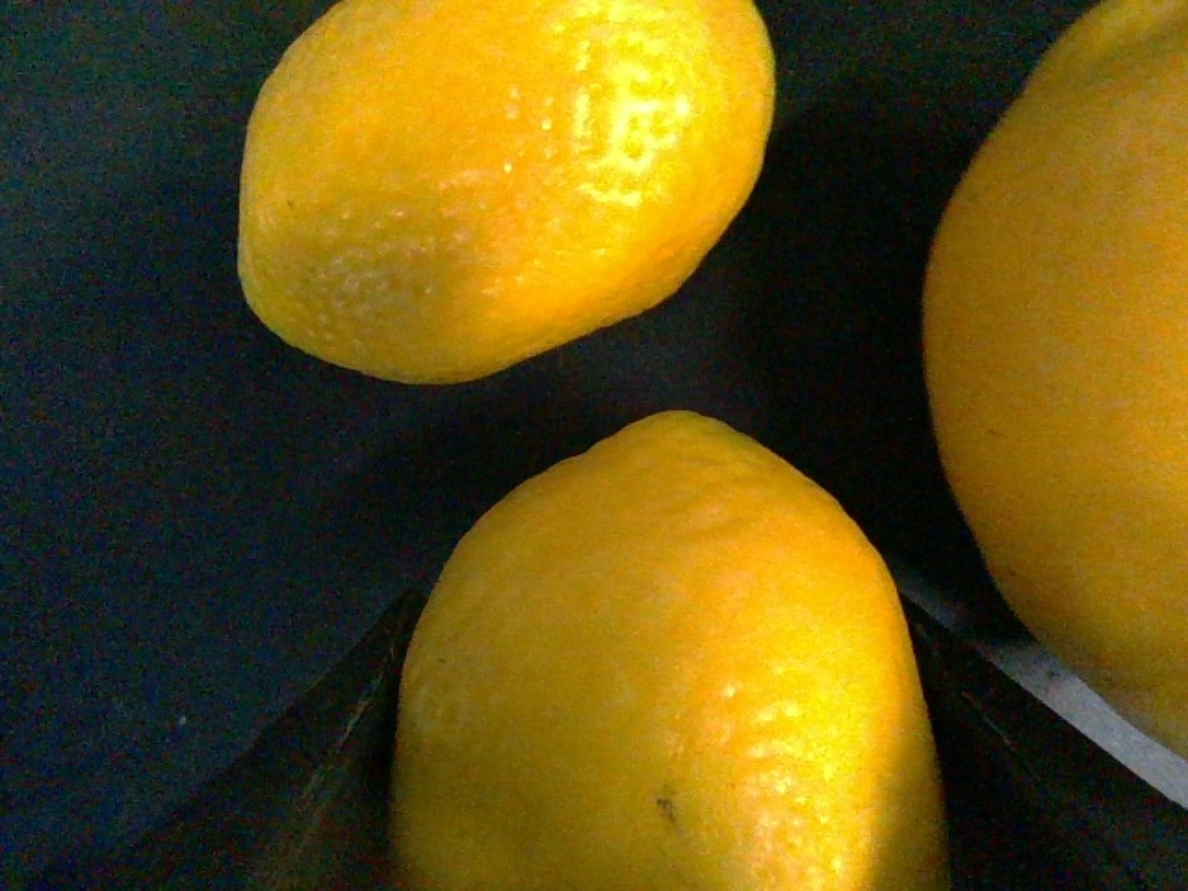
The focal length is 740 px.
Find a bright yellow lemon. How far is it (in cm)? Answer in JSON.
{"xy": [659, 671], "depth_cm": 6.5}
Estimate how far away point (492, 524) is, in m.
0.083
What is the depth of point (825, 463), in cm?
11.7
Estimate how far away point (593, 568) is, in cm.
7.1
